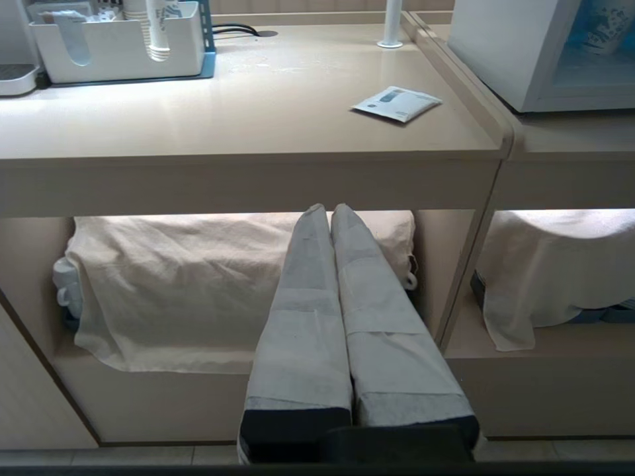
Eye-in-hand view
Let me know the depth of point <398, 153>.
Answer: 596 millimeters.
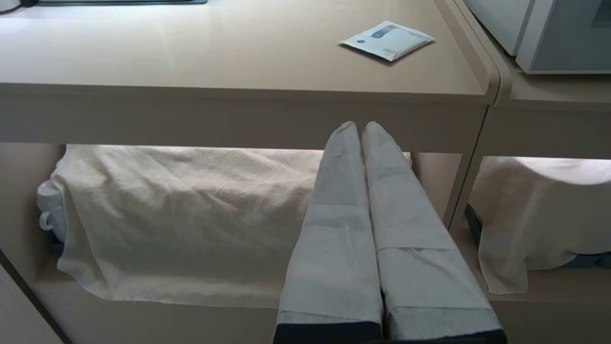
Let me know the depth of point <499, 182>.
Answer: 877 millimeters.
